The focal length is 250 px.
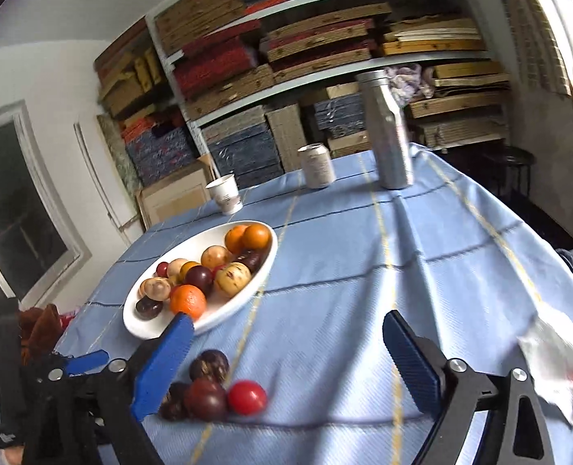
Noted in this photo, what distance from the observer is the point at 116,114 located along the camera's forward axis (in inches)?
52.66

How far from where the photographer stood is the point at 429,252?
249mm

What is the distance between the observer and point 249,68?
3.521ft

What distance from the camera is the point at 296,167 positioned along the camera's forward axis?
1.425 metres

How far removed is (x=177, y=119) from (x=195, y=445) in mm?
1766

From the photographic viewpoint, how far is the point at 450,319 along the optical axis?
6.69 inches

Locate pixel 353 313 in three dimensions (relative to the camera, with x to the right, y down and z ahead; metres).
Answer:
(0.063, 0.076, 0.221)

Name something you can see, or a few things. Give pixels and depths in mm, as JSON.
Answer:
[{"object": "tablecloth", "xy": [349, 293], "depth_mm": 247}, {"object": "white plate", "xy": [222, 311], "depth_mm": 233}]

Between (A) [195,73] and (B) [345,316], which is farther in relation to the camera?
(A) [195,73]

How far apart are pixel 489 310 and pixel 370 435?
14.3 centimetres

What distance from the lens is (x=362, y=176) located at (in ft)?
1.663

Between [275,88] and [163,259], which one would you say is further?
[275,88]

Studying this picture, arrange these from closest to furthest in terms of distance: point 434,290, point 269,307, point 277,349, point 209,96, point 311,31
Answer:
point 434,290
point 277,349
point 269,307
point 311,31
point 209,96

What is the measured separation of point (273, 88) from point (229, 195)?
910 mm

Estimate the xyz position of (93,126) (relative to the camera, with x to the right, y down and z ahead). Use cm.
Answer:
(-130.5, -74.1, 120.7)

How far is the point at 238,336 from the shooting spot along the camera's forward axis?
0.804 ft

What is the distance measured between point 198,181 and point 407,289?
139.6cm

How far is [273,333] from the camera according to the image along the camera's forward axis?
0.771 feet
